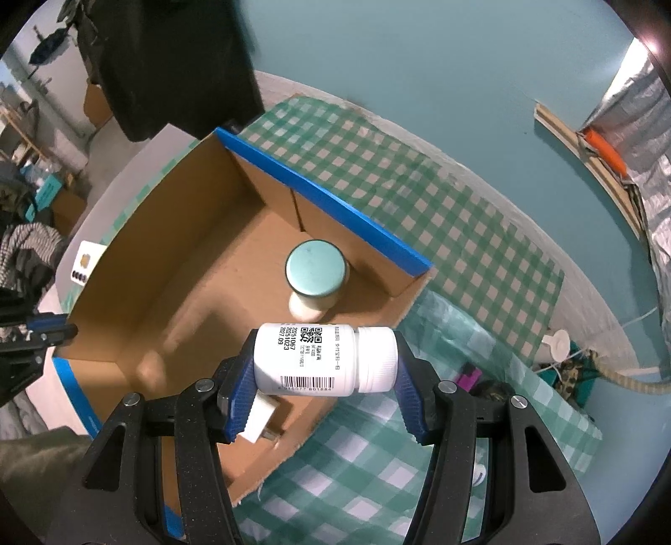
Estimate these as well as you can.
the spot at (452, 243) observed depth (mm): 625
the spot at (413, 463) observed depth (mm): 205
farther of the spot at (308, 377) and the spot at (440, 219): spot at (440, 219)
